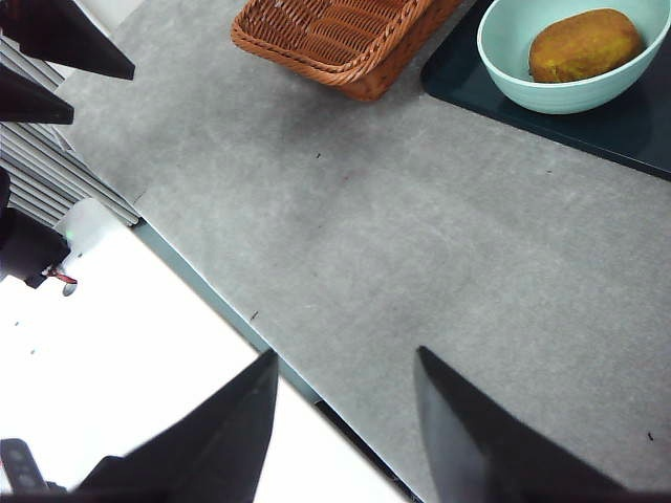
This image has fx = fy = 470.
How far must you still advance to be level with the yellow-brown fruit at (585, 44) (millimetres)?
242
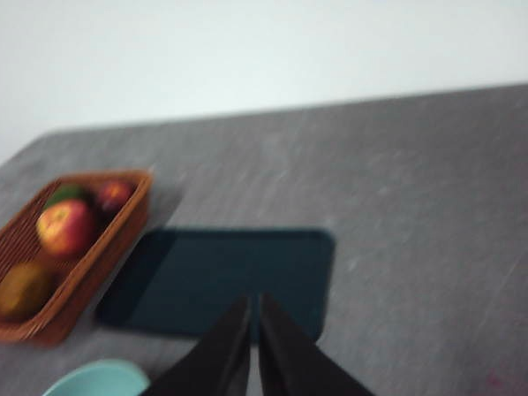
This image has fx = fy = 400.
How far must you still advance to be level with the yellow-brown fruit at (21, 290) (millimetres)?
297
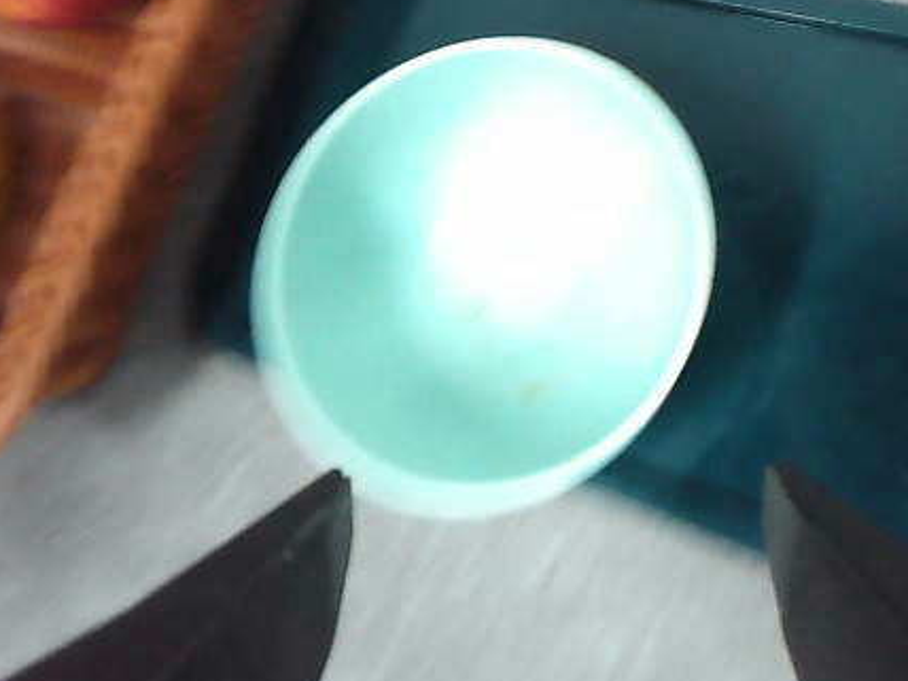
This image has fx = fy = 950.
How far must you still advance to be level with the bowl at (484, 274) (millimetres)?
178
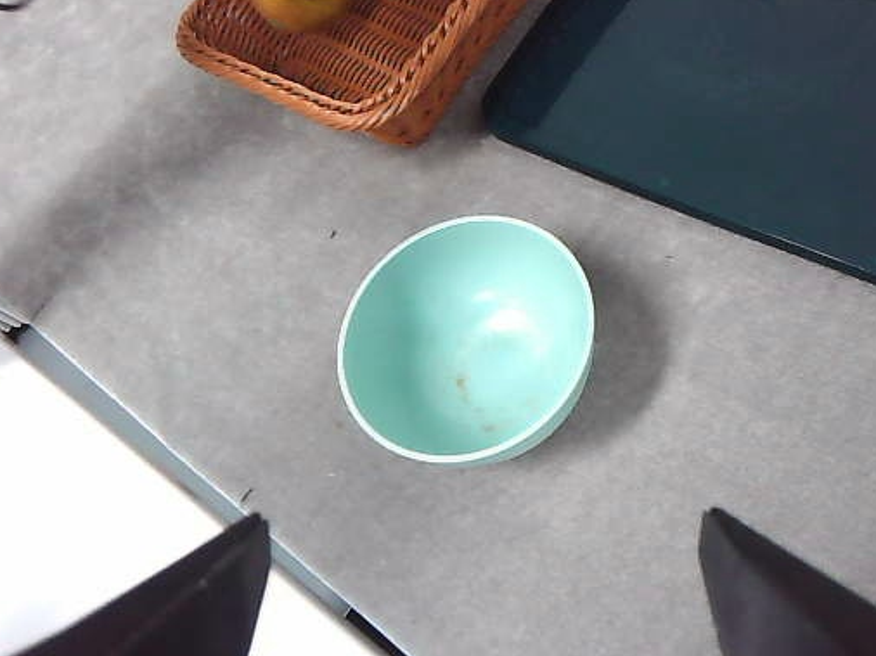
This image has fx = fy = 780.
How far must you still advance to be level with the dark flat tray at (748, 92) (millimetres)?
324
